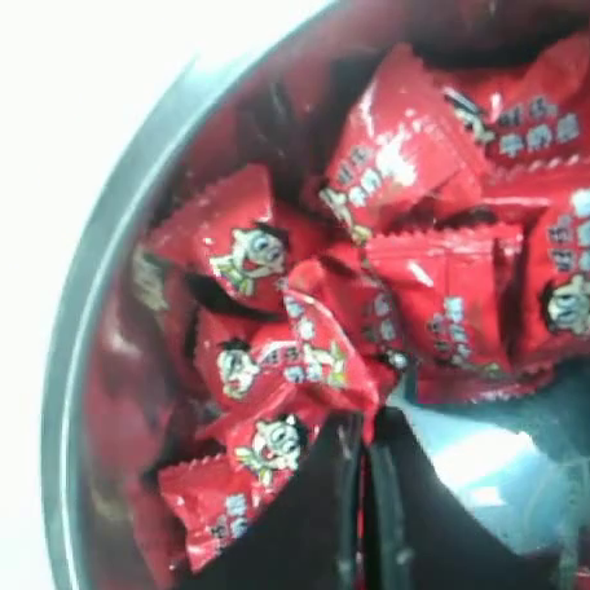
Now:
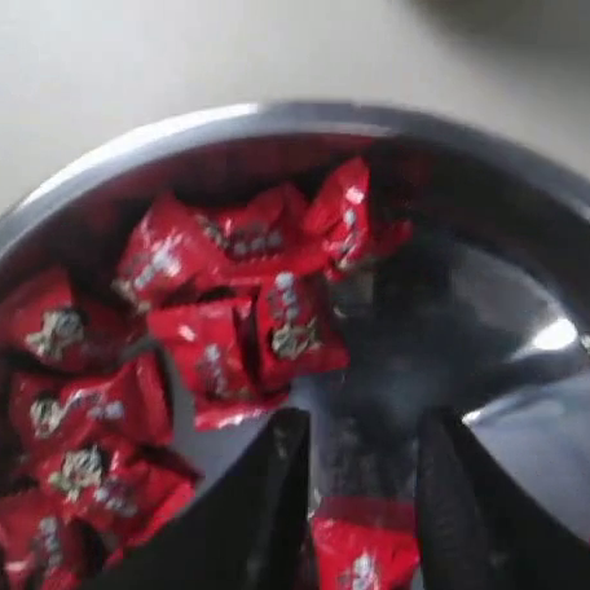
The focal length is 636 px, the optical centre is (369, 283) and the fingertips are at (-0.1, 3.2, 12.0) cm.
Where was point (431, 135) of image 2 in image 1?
out of view
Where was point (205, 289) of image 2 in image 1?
[452, 209]
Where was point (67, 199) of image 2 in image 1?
[260, 55]
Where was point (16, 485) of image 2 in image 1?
[202, 449]
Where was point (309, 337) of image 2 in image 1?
out of view
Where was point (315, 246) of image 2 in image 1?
out of view
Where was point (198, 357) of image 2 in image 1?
[434, 311]
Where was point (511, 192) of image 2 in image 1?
out of view
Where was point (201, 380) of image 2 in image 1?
[435, 342]
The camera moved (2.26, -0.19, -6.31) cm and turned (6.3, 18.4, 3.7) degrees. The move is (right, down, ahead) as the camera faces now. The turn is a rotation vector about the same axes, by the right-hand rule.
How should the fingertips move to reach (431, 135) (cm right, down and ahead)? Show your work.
In image 1: out of view, so can't triangulate
Depth ≈ 15.1 cm
Right of the camera = (x - centre x) * depth / focal length = (431 - 369) * 15.1 / 636 = 1.5 cm
Down from the camera = (y - centre y) * depth / focal length = (135 - 283) * 15.1 / 636 = -3.5 cm
From the fingertips = (right, down, depth) - fingertips = (1.5, -3.5, 15.1) - (-0.1, 3.2, 12.0) = (1.6, -6.7, 3.1) cm
Is that point where the fingertips would close? no
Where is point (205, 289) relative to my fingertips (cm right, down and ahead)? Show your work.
In image 1: (452, 209)
Lens distortion: small
Without the rotation = (452, 209) rotated by (-6.3, -18.4, -3.7) degrees = (243, 281)
Shift in x = 243 - 205 = 38 px
Pixels from centre = 243 - 369 = -126 px
Depth = (focal length * move right - pixels from centre * move ahead) / shift = (636 * 2.26 - (-126) * (-6.31)) / 38 = (1437.36 - 795.06) / 38 = 642.3 / 38 = 16.9 cm
Right of the camera = (x - centre x) * depth / focal length = (205 - 369) * 16.9 / 636 = -4.4 cm
Down from the camera = (y - centre y) * depth / focal length = (289 - 283) * 16.9 / 636 = 0.2 cm
From the fingertips = (right, down, depth) - fingertips = (-4.4, 0.2, 16.9) - (-0.1, 3.2, 12.0) = (-4.3, -3.0, 4.9) cm
Is that point where the fingertips would close? no
